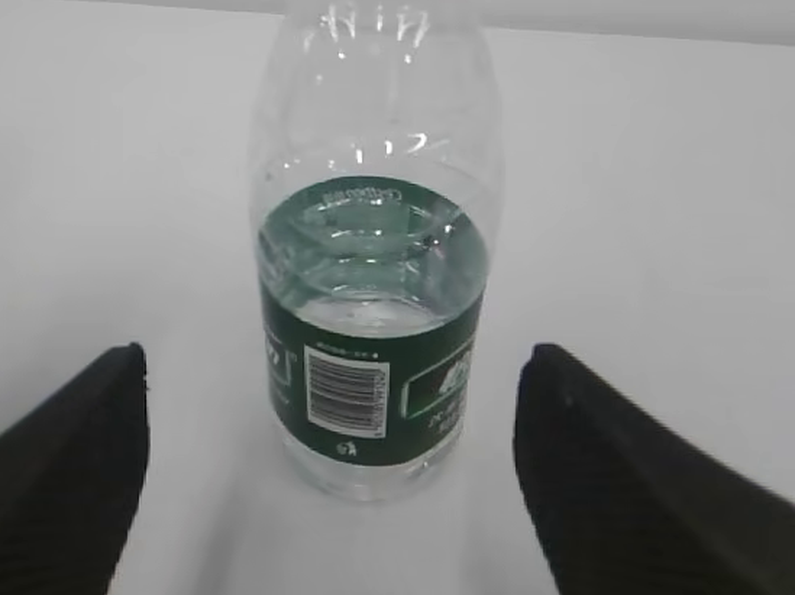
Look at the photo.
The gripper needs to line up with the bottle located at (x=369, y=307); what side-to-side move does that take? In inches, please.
right by 0.4
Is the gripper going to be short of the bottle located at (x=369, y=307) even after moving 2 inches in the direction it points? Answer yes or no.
no
